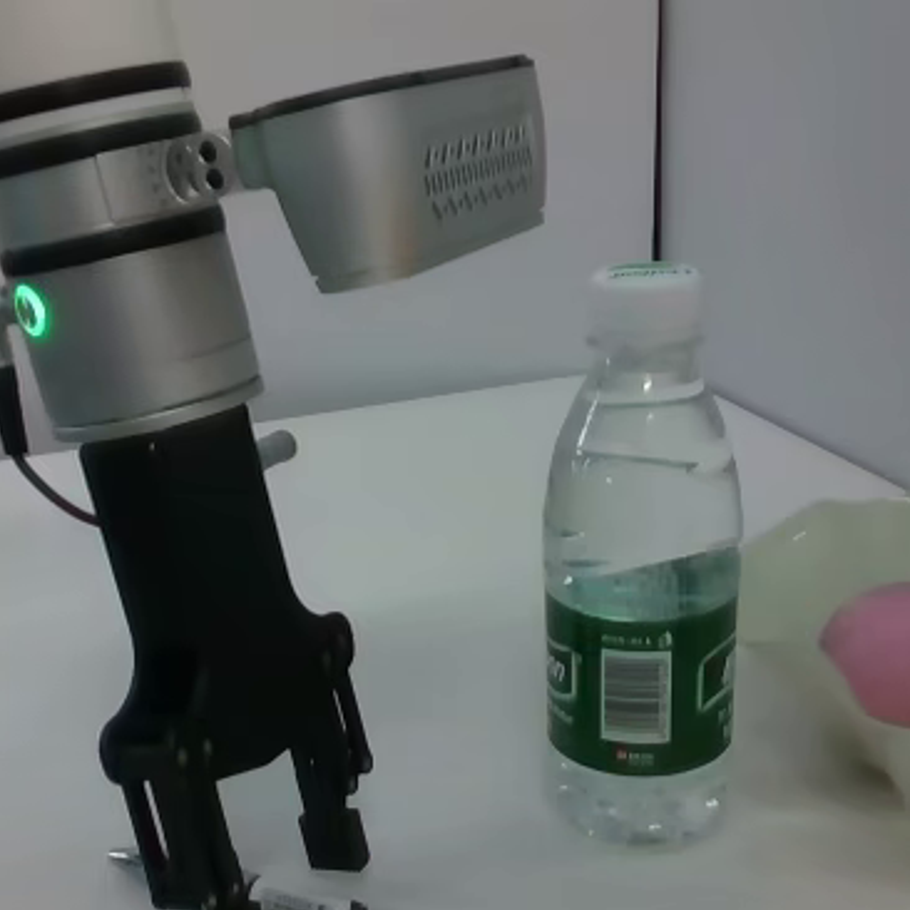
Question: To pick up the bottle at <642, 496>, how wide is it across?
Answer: 5.6 cm

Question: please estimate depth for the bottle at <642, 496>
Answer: I'd estimate 43.2 cm.

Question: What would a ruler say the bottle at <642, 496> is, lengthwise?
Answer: I make the bottle at <642, 496> about 18.2 cm.

